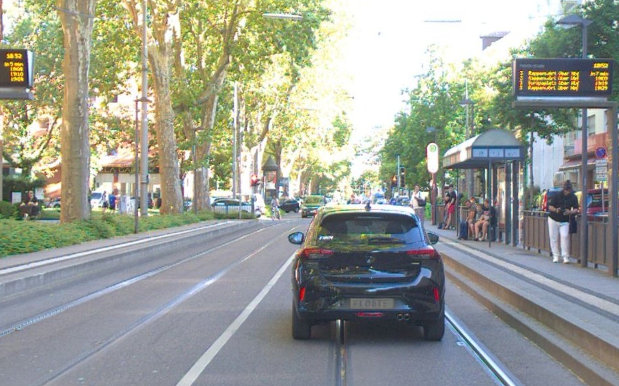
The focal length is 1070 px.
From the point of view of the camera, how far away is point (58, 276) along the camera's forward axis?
59.9 feet

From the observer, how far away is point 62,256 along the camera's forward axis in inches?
899

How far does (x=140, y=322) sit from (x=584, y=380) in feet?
21.5

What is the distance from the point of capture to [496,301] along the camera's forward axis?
47.9ft

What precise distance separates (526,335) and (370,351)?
2.01 m

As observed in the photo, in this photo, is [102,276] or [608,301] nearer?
[608,301]

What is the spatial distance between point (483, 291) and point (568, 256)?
5.67m

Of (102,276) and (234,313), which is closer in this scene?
(234,313)

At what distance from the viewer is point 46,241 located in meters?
26.3

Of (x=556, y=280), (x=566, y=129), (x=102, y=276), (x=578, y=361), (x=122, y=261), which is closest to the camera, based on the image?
(x=578, y=361)

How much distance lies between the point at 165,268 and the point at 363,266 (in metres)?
13.7

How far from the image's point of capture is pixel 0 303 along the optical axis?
48.1 feet

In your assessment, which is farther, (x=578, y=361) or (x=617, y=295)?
(x=617, y=295)

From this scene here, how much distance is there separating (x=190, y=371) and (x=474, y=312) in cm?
598

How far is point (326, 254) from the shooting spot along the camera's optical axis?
11192 mm

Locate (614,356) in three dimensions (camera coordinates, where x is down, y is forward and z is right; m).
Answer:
(1.34, 9.05, 2.61)

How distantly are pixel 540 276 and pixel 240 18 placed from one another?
4114 cm

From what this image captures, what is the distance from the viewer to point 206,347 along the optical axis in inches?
440

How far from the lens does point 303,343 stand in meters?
11.4

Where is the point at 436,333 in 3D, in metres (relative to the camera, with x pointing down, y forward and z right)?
(1.44, 11.45, 1.37)

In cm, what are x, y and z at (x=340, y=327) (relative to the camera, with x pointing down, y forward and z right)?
(135, 1125, 32)

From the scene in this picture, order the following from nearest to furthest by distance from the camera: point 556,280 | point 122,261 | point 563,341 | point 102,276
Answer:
point 563,341 < point 556,280 < point 102,276 < point 122,261

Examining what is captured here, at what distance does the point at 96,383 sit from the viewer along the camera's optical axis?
29.8 ft
